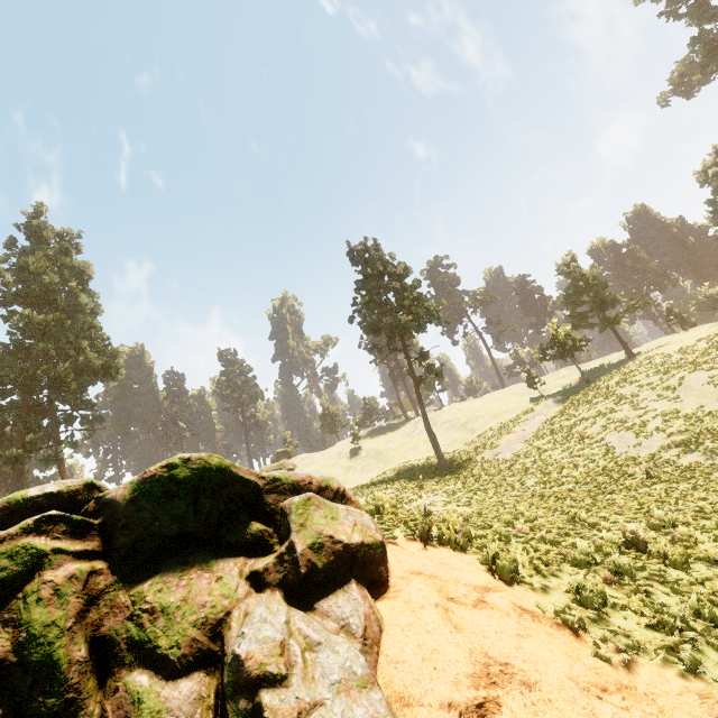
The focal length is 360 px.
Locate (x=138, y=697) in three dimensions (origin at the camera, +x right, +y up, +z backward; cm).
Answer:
(-227, -348, -369)

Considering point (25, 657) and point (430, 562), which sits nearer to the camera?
point (25, 657)

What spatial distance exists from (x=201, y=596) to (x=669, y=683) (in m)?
6.05

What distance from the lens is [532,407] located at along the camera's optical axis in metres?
33.7

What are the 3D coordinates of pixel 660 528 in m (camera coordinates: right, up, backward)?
(8.36, -4.72, -9.96)

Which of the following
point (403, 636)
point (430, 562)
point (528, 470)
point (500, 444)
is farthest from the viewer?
point (500, 444)

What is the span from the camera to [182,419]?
262ft

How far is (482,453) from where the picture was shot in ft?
99.5

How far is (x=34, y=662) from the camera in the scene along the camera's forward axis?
3.65 meters

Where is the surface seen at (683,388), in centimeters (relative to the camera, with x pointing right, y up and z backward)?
(2009, -184, -2220)

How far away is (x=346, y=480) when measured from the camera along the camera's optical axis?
144ft

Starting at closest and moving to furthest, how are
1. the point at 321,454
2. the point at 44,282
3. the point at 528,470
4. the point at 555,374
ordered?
1. the point at 528,470
2. the point at 44,282
3. the point at 555,374
4. the point at 321,454

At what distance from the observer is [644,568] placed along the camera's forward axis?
24.6 ft

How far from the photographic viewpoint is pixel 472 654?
15.0 feet

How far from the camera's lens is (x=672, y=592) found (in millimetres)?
6730

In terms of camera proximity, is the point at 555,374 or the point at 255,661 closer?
the point at 255,661

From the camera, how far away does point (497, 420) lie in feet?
127

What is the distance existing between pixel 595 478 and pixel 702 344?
1859 centimetres

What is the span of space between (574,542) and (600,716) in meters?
5.21

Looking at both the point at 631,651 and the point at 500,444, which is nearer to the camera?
the point at 631,651

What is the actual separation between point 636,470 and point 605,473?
1.34 m

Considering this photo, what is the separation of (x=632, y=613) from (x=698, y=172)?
4992cm

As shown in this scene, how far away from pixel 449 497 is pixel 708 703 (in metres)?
16.7
